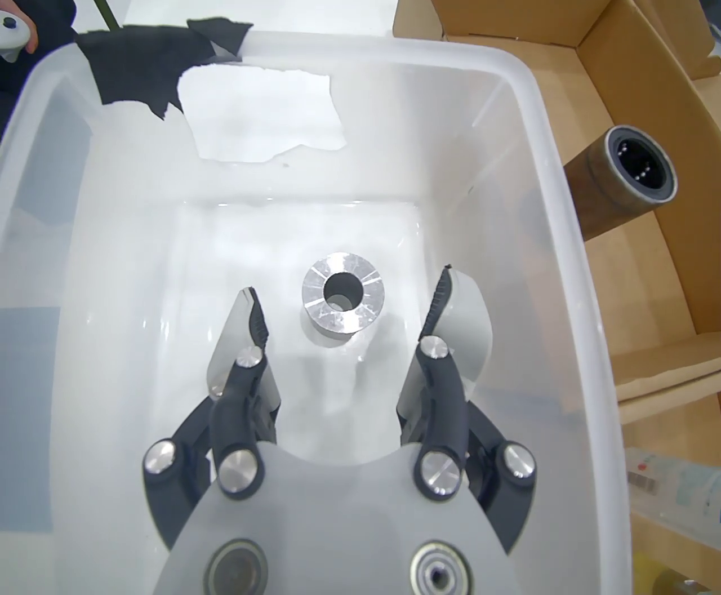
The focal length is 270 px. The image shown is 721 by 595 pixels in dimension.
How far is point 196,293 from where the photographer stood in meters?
0.167

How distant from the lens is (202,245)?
0.175 meters

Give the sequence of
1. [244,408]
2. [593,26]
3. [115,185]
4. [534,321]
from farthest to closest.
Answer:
[593,26]
[115,185]
[534,321]
[244,408]

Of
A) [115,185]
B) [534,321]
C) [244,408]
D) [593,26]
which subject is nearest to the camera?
[244,408]

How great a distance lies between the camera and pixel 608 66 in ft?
0.759

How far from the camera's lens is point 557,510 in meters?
0.082

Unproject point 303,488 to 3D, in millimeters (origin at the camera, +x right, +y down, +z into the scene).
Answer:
(-11, 42, 54)

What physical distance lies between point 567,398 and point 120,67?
20.4cm

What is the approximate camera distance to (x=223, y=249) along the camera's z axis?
0.576 feet

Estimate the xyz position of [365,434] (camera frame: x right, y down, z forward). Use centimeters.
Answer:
(0.6, 8.8, 15.6)

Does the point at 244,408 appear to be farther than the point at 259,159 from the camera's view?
No

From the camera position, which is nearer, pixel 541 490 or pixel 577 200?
pixel 541 490

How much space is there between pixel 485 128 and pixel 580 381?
11.2 cm

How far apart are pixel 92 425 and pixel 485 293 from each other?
20.1cm

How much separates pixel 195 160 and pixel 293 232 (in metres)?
0.069

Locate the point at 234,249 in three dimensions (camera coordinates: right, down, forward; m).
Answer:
(-0.080, -0.023, 0.176)

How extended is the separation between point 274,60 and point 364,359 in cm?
15.4

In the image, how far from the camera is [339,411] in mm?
158

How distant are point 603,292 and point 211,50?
0.893ft

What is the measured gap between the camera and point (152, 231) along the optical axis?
168 mm

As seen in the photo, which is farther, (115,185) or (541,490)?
(115,185)

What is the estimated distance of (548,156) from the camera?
96 millimetres

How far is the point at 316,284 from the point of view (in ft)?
0.405
